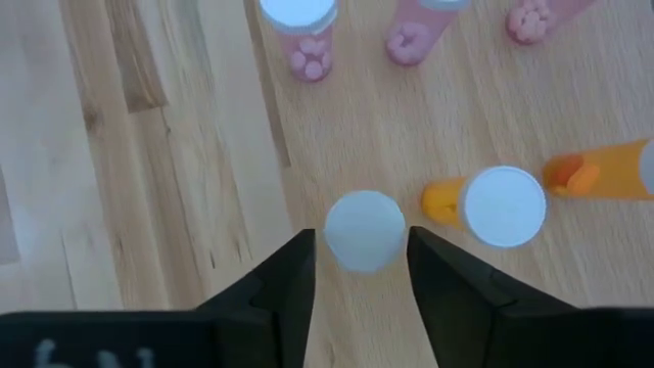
**If the left side of the image is trimmed away right up to the gripper, is the white cap seen at (503, 202) removed?**
No

**If you cut the photo vertically between the white cap seen at (503, 202) and the small orange bottle seen at (607, 172), would the small orange bottle seen at (607, 172) be on the left-hand piece?**
No

**If the image centre were the origin and the x-axis pointed right, would the small orange bottle seen at (607, 172)'s x value be positive or negative?**
Positive

